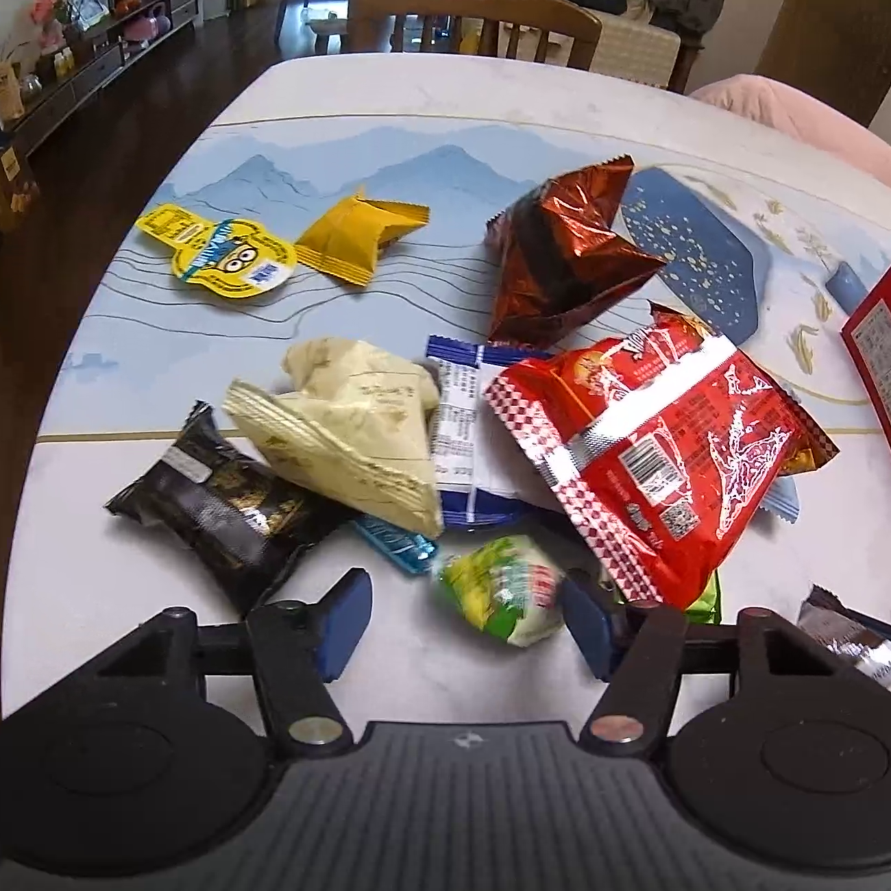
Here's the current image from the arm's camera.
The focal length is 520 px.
If you sort the black packet at column 220, row 501 and the small green packet at column 504, row 597 by negative x ascending, which is at index 0, the black packet at column 220, row 501 or the small green packet at column 504, row 597?
Answer: The small green packet.
If the small green packet at column 504, row 597 stays put and the yellow cup snack is nudged sideways toward it, is the yellow cup snack nudged left or right?
Answer: Right.
If the black packet at column 220, row 501 shifted slightly right in the frame, would the horizontal distance between the black packet at column 220, row 501 and the yellow packet at column 357, row 237 shrink?
Answer: Yes.
Suppose the black packet at column 220, row 501 and the yellow cup snack traded spots. Would the black packet at column 220, row 501 then be nearer the camera than the yellow cup snack?
Answer: No.
